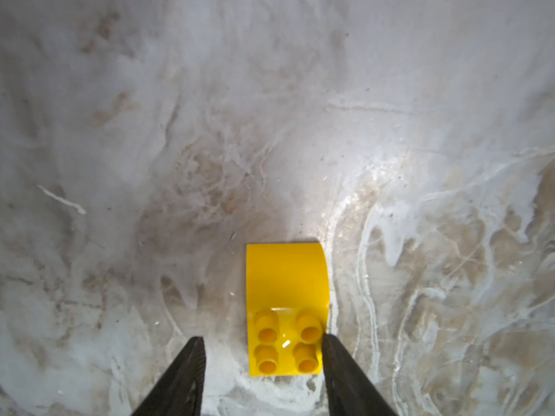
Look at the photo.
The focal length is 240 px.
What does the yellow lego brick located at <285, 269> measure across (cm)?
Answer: 3 cm
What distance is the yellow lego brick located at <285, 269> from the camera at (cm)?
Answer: 9 cm
